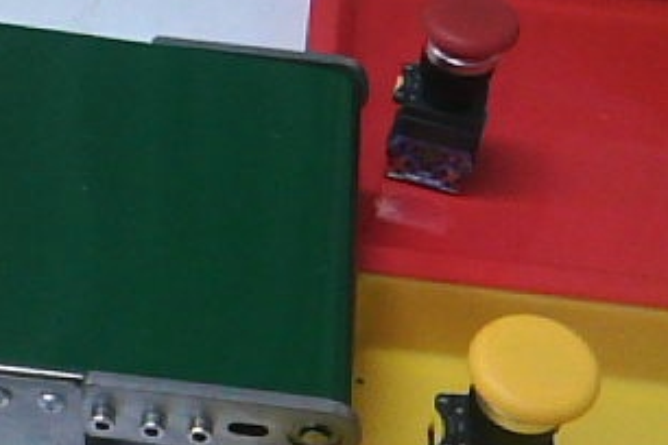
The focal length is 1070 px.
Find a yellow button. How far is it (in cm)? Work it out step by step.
Position in the image: (533, 367)
Edges: (507, 317), (560, 425)
Size in the image = √((560 - 507)² + (425 - 317)²) = 120 px
True size ≈ 3.6 cm
Depth = focal length × true size / size in the image = 1070 × 3.6 / 120 = 32.1 cm
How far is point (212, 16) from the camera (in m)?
0.520
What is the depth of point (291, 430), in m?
0.311
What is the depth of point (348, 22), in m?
0.498
